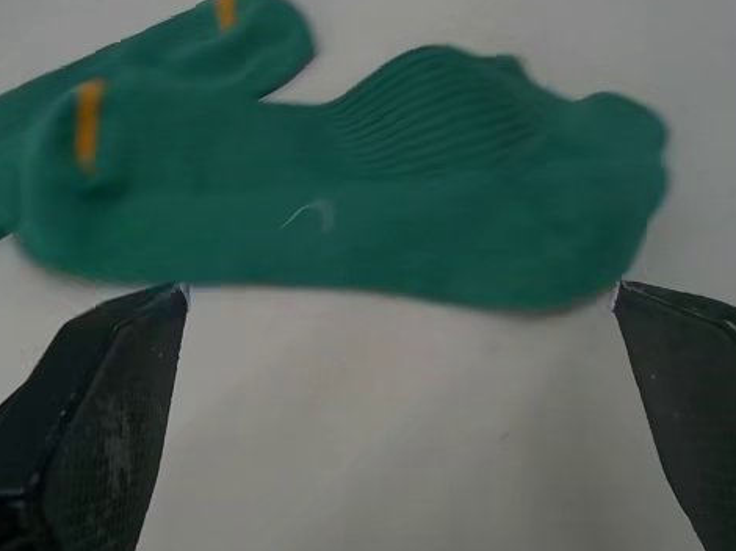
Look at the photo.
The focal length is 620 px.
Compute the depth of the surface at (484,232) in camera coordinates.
0.167 metres.
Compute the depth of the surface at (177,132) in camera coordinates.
0.220 metres.
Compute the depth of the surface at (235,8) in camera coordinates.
0.271 metres.
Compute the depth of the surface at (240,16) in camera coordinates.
0.268 metres.
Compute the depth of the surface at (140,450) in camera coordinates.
0.079 metres.
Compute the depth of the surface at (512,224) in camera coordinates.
0.166 metres.
